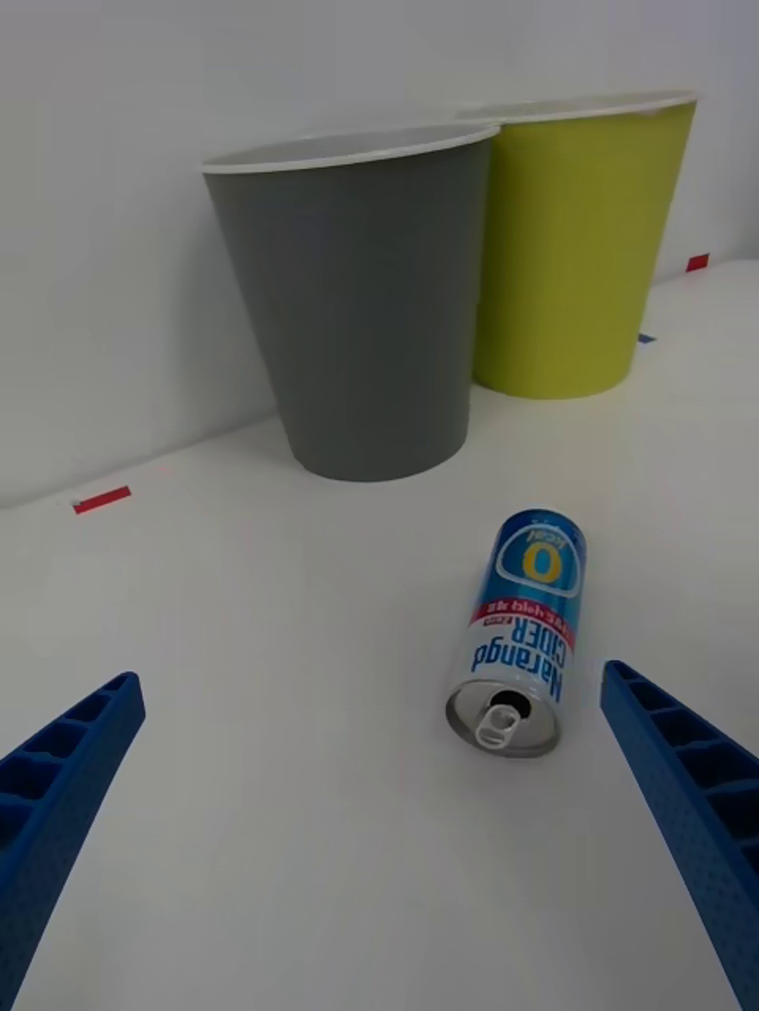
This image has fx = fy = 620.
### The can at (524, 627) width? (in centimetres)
5.0

